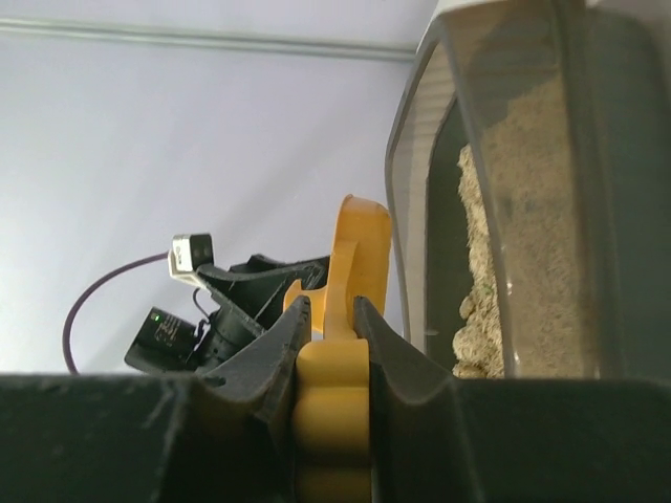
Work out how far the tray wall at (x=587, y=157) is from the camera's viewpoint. Roughly 170 mm from the viewpoint.
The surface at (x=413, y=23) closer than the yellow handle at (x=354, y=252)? no
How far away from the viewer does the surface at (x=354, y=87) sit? About 907 mm from the camera.
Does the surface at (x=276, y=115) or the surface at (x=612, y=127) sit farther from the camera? The surface at (x=276, y=115), by depth.
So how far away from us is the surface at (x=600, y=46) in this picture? It's 188 mm away.
